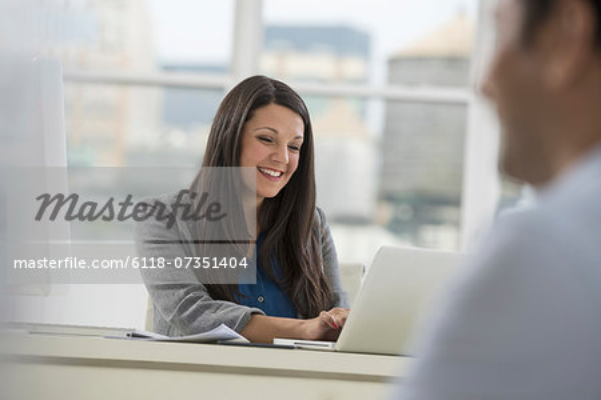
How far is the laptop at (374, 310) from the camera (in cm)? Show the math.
Endpoints: (274, 343), (461, 254)
Real size ≈ 30.2 cm
Size in the image = √((461 − 274)² + (343 − 254)²) = 207 px
Focal length ≈ 1930 px
Distance from the camera = focal length × real size / size in the image = 1930 × 30.2 / 207 = 281.6 cm
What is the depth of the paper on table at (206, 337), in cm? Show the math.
Endpoints: (126, 335), (245, 337)
Real size ≈ 17.1 cm
Size in the image = √((245 − 126)² + (337 − 335)²) = 119 px
Distance from the camera = focal length × real size / size in the image = 1930 × 17.1 / 119 = 277.3 cm
